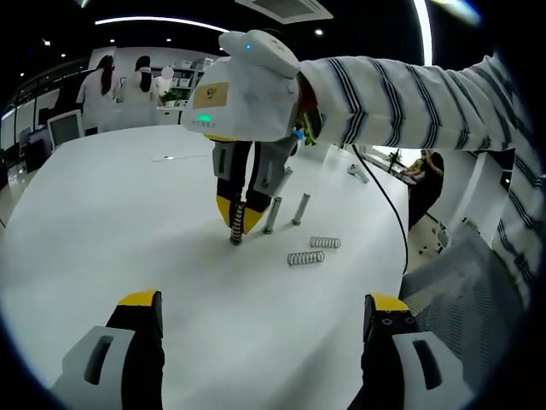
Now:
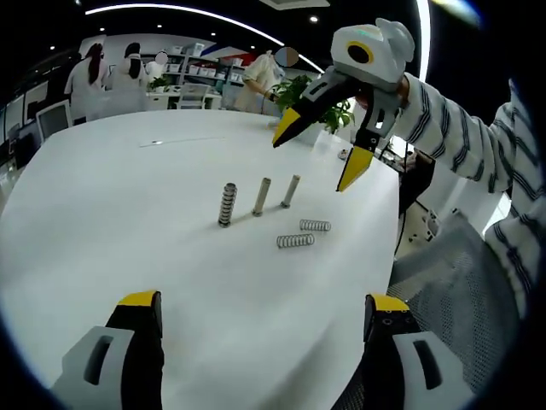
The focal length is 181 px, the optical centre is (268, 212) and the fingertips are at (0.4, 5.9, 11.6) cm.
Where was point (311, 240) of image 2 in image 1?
[321, 257]
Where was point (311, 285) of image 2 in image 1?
[320, 301]
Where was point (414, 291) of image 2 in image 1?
[423, 305]
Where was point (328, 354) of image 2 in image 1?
[331, 359]
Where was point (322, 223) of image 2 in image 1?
[332, 240]
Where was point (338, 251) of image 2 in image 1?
[347, 267]
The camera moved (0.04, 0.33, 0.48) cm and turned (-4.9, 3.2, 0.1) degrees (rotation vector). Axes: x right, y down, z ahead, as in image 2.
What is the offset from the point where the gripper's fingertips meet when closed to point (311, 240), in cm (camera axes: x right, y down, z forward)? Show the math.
In image 1: (321, 257)
Lens distortion: small
Corrected for the turn = (321, 257) rotated by (4.9, -3.2, -0.1) degrees = (309, 240)
Disparity in x = 309 - 311 = -2 px, too small to triangulate
Depth by eye: about 24.7 cm
Right of the camera: about 6.0 cm
Down from the camera: about 3.9 cm
Offset = (right, down, depth) - fingertips = (6.0, 3.9, 24.7) - (0.4, 5.9, 11.6) = (5.6, -2.0, 13.1) cm
Between the fingers? no
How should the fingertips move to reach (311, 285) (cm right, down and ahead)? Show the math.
In image 1: (320, 301)
Lens distortion: too large to triangulate
Depth by eye: about 19.3 cm
Right of the camera: about 5.0 cm
Down from the camera: about 8.4 cm
Offset = (right, down, depth) - fingertips = (5.0, 8.4, 19.3) - (0.4, 5.9, 11.6) = (4.6, 2.5, 7.7) cm
Between the fingers? no
